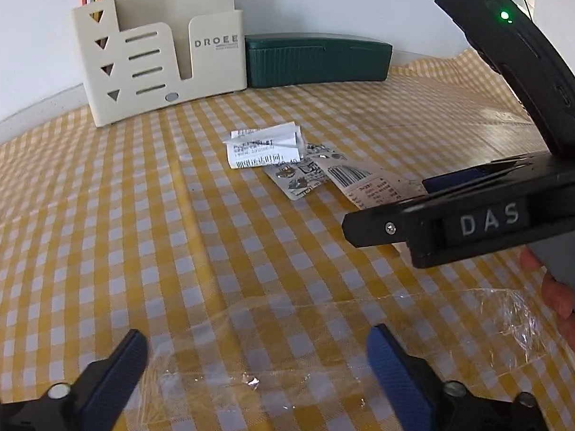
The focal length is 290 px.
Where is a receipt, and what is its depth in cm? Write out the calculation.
Location: (263, 147)
Edge pixels: (263, 128), (268, 165)
Span in pixels = √((268 - 263)² + (165 - 128)²) = 37 px
Actual span ≈ 2.8 cm
Distance from the camera = focal length · actual span / span in pixels = 290 · 2.8 / 37 = 21.9 cm
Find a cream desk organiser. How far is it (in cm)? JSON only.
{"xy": [159, 62], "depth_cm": 28.0}
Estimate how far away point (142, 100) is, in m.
0.305
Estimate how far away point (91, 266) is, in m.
0.164
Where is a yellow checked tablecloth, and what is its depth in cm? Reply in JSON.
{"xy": [69, 241], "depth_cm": 17.8}
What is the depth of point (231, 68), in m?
0.321
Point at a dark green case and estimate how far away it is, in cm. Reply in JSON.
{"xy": [315, 59], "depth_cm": 35.1}
